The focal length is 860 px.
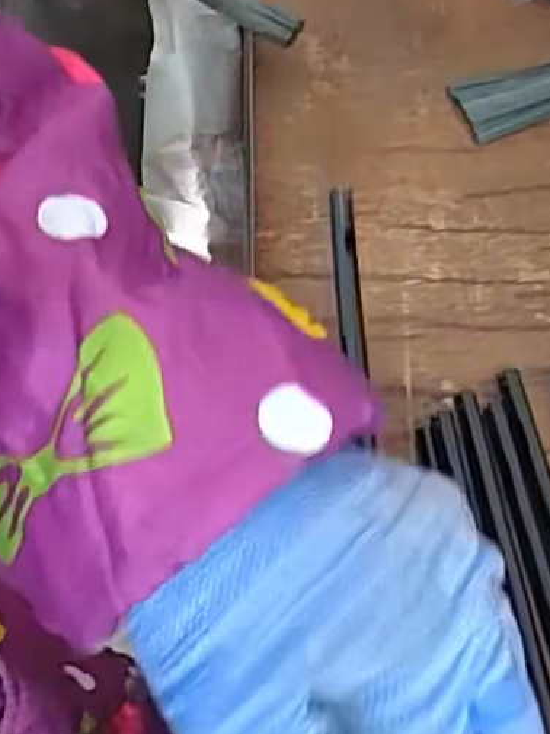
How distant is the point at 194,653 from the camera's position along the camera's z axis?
18.3 centimetres

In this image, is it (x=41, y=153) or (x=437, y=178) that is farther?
(x=437, y=178)

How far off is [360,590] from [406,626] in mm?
11

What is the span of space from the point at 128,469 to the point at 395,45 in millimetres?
342

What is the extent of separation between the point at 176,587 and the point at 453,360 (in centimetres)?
20.6

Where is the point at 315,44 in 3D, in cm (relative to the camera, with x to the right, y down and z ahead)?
(2.1, -17.1, 43.9)

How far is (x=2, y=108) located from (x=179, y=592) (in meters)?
0.132

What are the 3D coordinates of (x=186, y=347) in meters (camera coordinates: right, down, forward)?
(-0.019, -0.005, 0.191)

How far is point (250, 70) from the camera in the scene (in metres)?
0.437

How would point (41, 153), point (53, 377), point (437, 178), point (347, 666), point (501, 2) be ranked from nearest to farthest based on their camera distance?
point (347, 666), point (53, 377), point (41, 153), point (437, 178), point (501, 2)

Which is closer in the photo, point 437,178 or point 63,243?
point 63,243

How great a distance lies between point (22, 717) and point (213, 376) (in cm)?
20.1

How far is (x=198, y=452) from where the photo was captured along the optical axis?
18.4cm

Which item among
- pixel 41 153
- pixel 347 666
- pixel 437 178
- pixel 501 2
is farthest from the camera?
pixel 501 2

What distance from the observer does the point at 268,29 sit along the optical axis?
421 millimetres

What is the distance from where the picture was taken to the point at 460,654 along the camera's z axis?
0.176 meters

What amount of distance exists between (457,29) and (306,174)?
139 mm

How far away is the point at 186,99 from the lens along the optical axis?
0.466m

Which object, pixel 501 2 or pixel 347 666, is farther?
pixel 501 2

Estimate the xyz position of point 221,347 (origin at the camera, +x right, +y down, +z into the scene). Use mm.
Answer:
(-12, -5, 195)

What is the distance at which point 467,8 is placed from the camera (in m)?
0.459

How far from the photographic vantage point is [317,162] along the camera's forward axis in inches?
16.01

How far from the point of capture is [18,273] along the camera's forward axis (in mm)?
194
